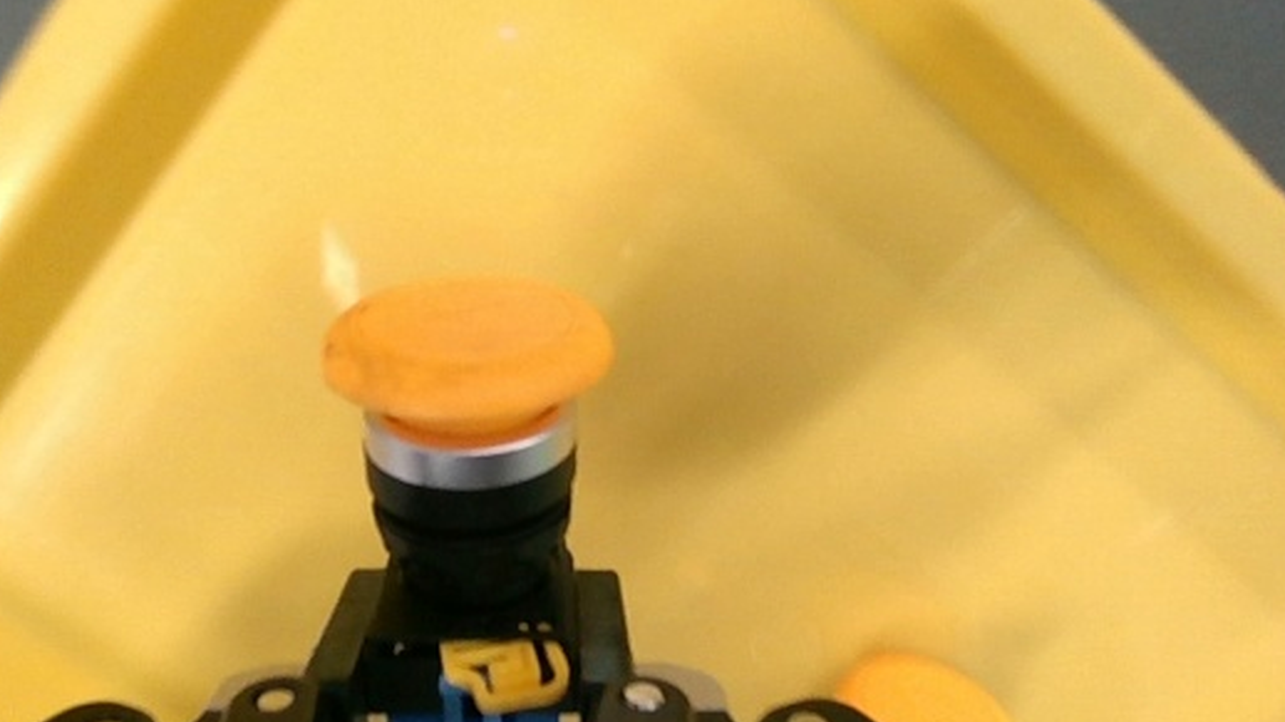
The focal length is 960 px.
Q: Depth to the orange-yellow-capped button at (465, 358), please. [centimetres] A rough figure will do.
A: Close to 12 cm.
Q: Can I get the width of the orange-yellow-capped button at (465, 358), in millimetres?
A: 37 mm or so.
